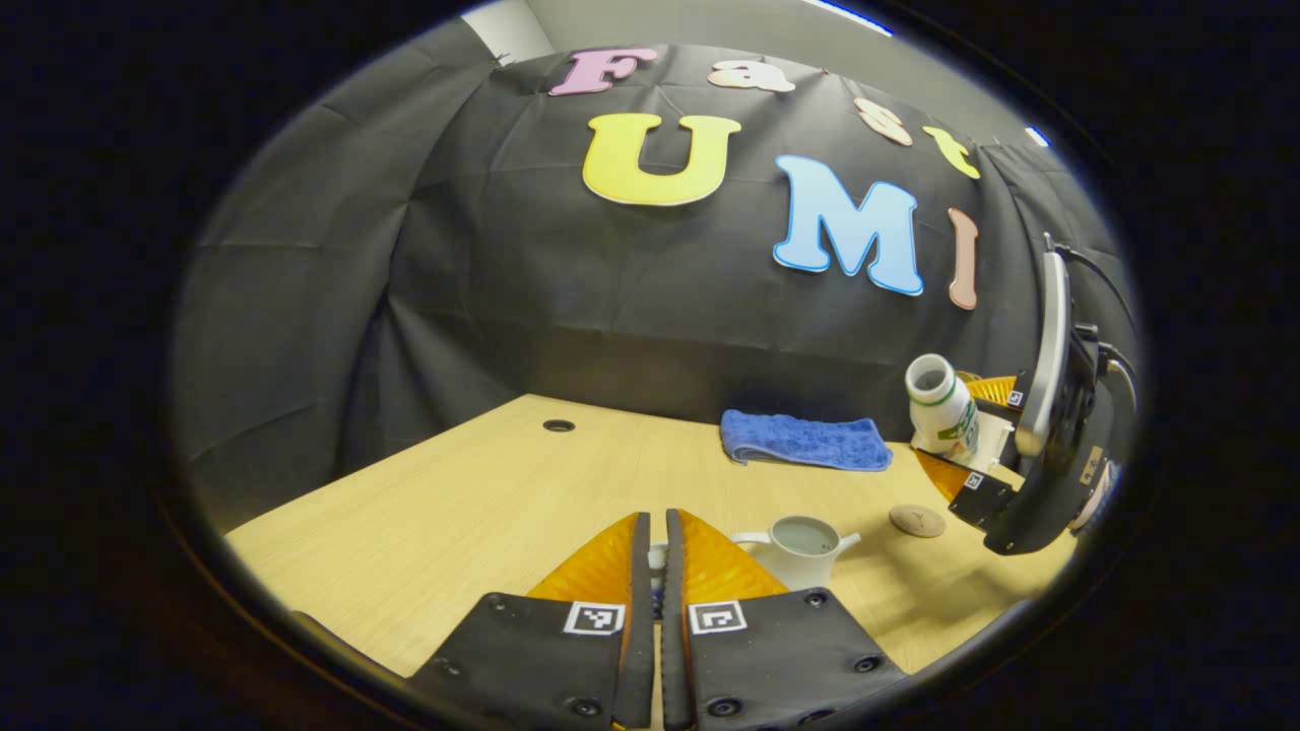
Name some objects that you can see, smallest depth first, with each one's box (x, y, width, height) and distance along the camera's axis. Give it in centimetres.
white teapot: [730, 516, 130, 75]; 21.5 cm
blue towel: [720, 409, 173, 62]; 51.9 cm
blue letter: [774, 155, 149, 140]; 52.7 cm
yellow letter: [583, 113, 157, 93]; 59.6 cm

